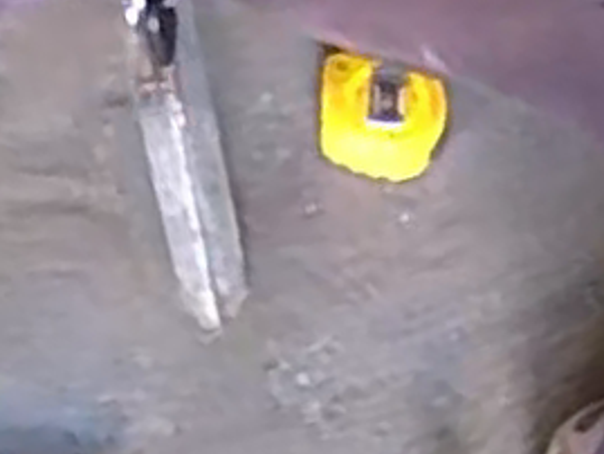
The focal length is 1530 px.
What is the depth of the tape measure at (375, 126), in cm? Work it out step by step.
Endpoints: (379, 62), (379, 183)
True size ≈ 6.3 cm
Size in pixels = 183 − 62 = 121 px
Distance from the camera = focal length × true size / size in pixels = 1530 × 6.3 / 121 = 79.7 cm
